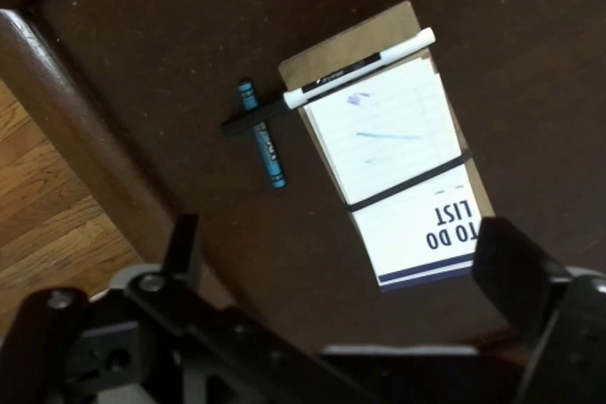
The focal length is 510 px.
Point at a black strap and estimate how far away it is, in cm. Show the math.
Pixel: (451, 164)
Edges: (349, 211), (470, 154)
Size in pixels = √((470 - 349)² + (211 - 154)²) = 134 px
True size ≈ 7.8 cm
Distance from the camera = focal length × true size / size in pixels = 510 × 7.8 / 134 = 29.7 cm
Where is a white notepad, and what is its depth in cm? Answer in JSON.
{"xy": [383, 120], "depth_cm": 29.6}
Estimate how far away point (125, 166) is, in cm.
35.4
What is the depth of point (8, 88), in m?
0.326
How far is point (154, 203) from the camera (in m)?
0.362
